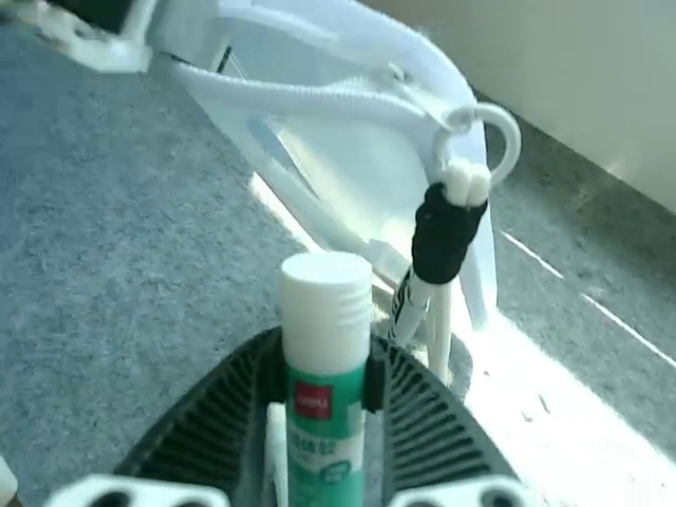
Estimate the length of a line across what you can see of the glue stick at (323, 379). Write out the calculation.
Actual size ≈ 1.8 cm
Opposite edges: (287, 379), (363, 379)
Size in the image = 363 - 287 = 76 px
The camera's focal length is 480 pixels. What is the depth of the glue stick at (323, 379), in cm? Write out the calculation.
Depth = focal length × actual size / size in the image = 480 × 1.8 / 76 = 11.4 cm
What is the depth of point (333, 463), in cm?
11.8
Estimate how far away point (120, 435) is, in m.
0.241
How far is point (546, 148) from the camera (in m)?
0.440
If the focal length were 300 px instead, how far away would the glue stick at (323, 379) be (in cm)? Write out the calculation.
Depth = focal length × actual size / size in the image = 300 × 1.8 / 76 = 7.1 cm
